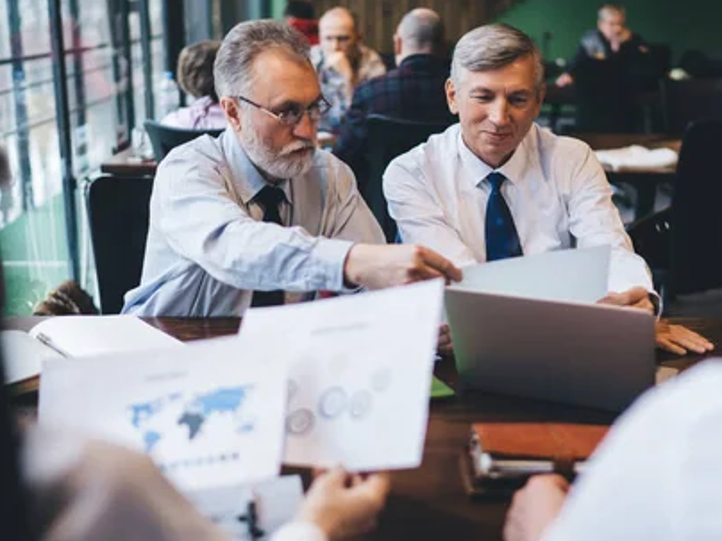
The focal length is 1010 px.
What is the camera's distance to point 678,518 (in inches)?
28.5

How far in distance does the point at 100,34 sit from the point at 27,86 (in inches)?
40.8

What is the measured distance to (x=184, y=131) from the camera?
349cm

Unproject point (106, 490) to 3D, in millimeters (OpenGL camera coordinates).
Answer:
(-185, -160, -746)

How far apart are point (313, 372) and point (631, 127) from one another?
6143mm

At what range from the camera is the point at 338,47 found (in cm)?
615

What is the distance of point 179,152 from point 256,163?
17 cm

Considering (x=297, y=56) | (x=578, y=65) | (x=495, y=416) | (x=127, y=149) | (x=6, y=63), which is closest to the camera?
(x=495, y=416)

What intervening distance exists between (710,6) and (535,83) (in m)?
8.87

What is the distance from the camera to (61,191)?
4.71 meters

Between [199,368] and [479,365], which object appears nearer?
[199,368]

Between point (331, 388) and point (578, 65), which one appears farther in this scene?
point (578, 65)

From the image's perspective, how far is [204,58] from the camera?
435 cm

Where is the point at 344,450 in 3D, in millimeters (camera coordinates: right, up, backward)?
(-21, -224, -1256)

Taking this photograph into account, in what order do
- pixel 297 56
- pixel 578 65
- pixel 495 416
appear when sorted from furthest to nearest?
pixel 578 65 → pixel 297 56 → pixel 495 416

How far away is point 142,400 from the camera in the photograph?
1.25 meters

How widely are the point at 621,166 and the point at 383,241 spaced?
2011mm

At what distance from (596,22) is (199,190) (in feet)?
30.3

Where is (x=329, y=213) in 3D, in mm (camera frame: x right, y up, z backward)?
(-74, 137, -2421)

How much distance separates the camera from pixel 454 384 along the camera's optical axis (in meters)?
1.71

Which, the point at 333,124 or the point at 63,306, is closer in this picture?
the point at 63,306

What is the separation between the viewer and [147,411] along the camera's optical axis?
4.08 ft

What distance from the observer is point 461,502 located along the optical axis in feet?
4.32
